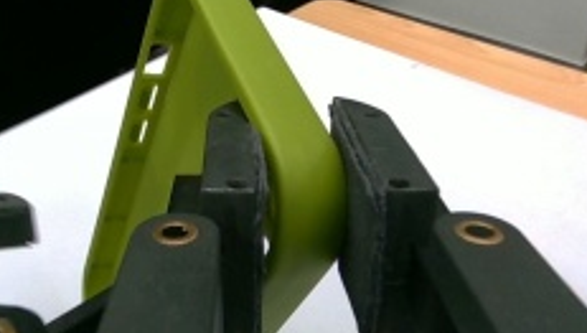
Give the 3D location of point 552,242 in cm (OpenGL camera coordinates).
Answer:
(14.2, -4.1, -32.2)

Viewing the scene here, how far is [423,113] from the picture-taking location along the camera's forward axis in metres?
0.421

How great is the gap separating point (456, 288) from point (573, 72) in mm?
480

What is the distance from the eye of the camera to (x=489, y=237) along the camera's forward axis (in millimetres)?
75

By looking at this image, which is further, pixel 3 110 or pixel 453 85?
pixel 3 110

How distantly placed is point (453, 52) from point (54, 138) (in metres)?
0.366

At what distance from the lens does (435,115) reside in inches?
16.44

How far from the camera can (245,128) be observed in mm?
94

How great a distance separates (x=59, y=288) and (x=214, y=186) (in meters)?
0.275

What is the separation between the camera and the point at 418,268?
0.081 m

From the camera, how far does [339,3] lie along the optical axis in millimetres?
628

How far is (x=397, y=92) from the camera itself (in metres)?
0.445

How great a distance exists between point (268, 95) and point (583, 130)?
13.98 inches

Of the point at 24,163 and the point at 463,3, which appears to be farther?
the point at 463,3

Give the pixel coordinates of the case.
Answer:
(217,80)

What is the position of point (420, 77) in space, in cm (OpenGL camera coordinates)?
(10.4, 7.4, -45.9)

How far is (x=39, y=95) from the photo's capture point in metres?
1.120

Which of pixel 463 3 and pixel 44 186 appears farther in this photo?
pixel 463 3
